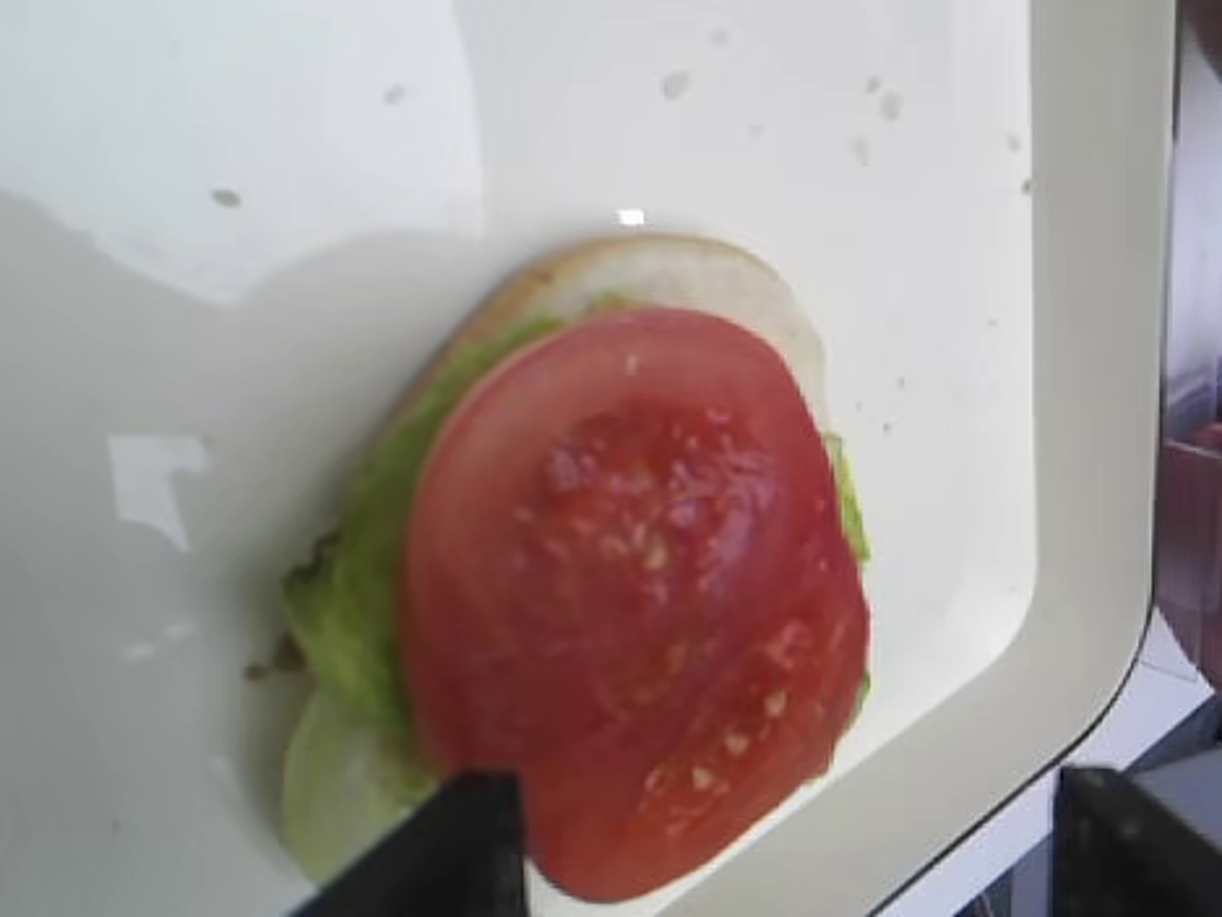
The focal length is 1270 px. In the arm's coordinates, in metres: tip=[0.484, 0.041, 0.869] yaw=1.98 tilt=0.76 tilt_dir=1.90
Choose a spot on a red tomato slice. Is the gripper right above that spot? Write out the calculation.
Red tomato slice: pixel (637, 626)
Where the gripper would land: (544, 698)
Gap right in the image: about 0.013 m
Gap up in the image: about 0.007 m
Image right, in the arm's axes = (cos(yaw), sin(yaw)) = (cos(1.98), sin(1.98)) = (-0.398, 0.917)
Image up, in the arm's axes = (-sin(yaw), cos(yaw)) = (-0.917, -0.398)
Move = gap right * image right + gap up * image up = 0.013 * (-0.398, 0.917) + 0.007 * (-0.917, -0.398) = (-0.012, 0.009) m
Target = tip + move = (0.484, 0.041) + (-0.012, 0.009) = (0.472, 0.050) m
Distance to move = sqrt((-0.012)^2 + 0.009^2) = 0.015 m
Lined up (within 0.02 m)? 0.015 < 0.02, so yes
